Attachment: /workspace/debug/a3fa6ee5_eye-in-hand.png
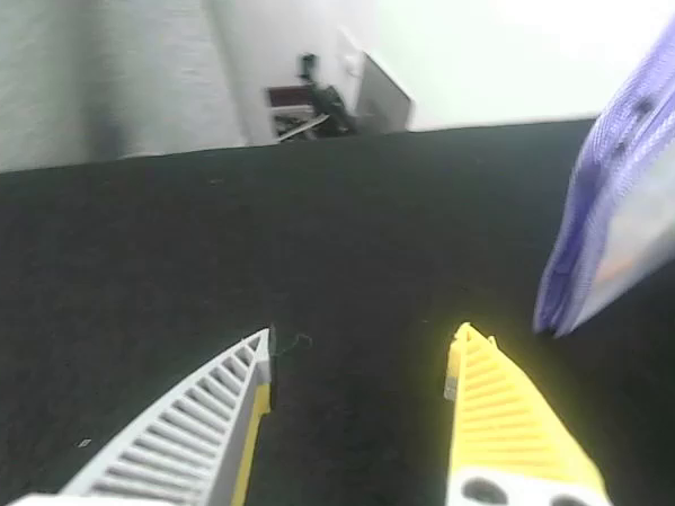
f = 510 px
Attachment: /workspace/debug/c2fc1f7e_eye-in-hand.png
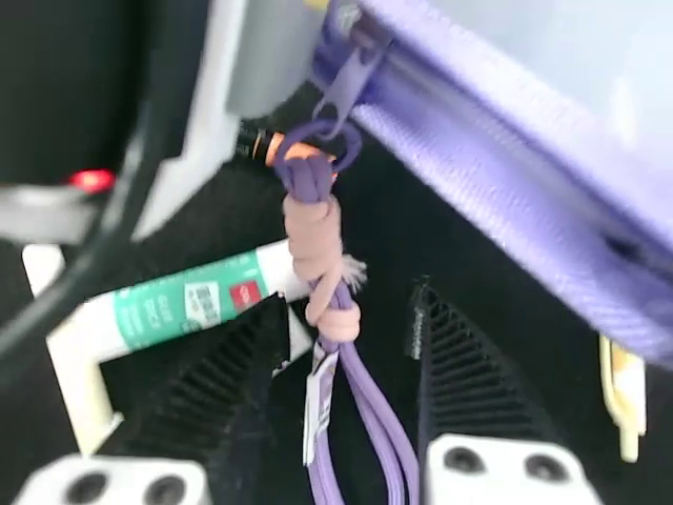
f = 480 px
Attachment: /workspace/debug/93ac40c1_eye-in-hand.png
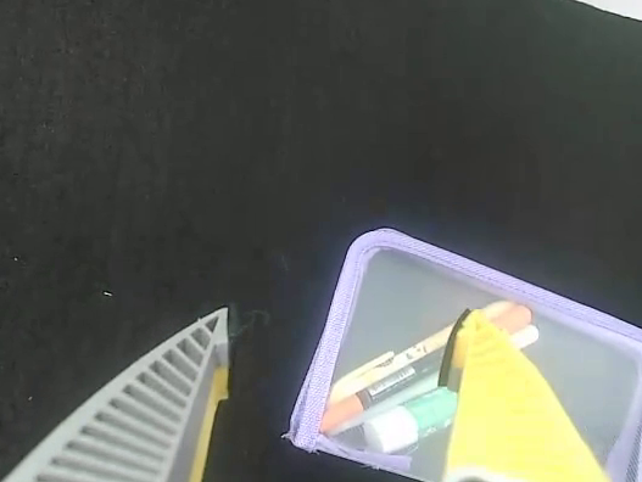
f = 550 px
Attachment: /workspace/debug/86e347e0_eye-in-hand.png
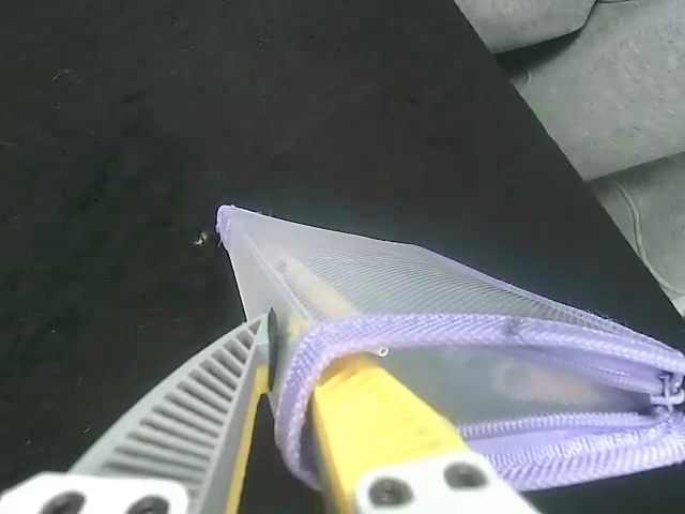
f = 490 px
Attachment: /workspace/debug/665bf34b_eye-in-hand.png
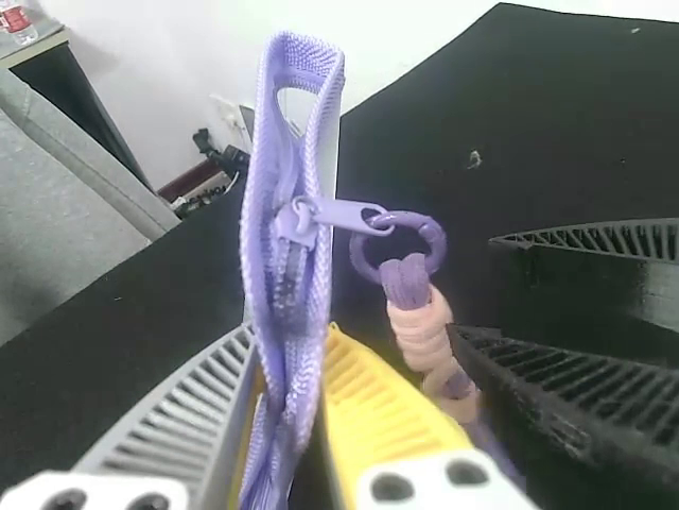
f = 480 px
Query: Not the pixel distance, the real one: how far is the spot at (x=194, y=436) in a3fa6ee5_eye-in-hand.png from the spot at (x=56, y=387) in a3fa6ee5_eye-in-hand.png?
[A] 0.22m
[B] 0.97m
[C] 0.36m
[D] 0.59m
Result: A
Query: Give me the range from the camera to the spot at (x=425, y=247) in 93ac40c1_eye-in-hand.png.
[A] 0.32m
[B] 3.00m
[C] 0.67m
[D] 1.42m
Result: A
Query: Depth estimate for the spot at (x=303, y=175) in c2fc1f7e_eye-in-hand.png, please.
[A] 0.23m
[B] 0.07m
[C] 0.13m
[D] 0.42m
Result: C
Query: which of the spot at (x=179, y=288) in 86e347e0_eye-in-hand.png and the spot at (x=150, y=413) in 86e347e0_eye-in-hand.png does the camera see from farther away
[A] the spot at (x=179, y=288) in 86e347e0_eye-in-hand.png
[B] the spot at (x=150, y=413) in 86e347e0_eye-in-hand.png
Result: A
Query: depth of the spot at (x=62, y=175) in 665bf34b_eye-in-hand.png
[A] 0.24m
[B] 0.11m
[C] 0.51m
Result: C
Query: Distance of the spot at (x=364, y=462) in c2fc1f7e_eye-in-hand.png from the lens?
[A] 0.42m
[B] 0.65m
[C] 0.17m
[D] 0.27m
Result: C
